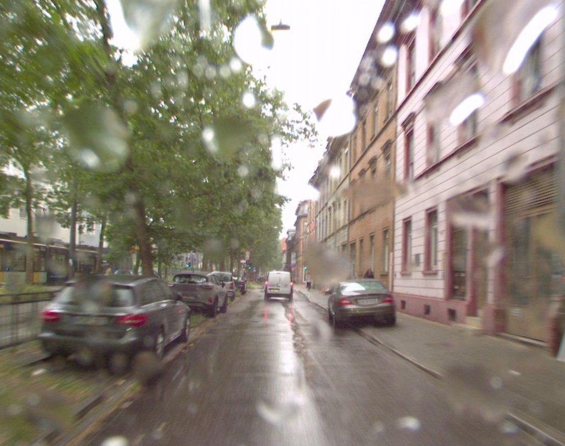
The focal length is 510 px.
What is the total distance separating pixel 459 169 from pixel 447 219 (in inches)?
59.3

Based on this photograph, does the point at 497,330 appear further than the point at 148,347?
Yes

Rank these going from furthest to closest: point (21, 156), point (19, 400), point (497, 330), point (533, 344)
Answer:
1. point (497, 330)
2. point (533, 344)
3. point (21, 156)
4. point (19, 400)

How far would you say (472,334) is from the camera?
1140 centimetres

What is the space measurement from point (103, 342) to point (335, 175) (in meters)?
35.3

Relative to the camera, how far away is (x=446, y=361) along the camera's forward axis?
8479 mm

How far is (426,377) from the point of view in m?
7.39

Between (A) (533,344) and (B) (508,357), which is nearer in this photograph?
(B) (508,357)

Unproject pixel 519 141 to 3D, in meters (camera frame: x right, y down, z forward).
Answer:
(4.77, -1.58, 10.57)

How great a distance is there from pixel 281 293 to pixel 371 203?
25.9 feet

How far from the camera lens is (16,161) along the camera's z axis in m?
6.57

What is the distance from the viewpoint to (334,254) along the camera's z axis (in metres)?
39.0

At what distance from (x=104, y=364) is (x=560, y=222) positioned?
782cm

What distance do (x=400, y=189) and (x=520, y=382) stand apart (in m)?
13.8

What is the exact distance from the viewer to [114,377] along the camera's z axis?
23.3ft

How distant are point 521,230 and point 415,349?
333 centimetres

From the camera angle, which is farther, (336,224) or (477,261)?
(336,224)

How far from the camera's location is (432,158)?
54.9 feet

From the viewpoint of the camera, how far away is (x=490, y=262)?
38.0ft

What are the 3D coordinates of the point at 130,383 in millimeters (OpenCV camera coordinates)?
(-2128, 2215, 6797)

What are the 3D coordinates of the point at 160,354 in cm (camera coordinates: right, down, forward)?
(-204, 218, 819)

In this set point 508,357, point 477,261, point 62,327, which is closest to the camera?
point 62,327

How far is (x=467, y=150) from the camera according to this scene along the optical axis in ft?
44.1
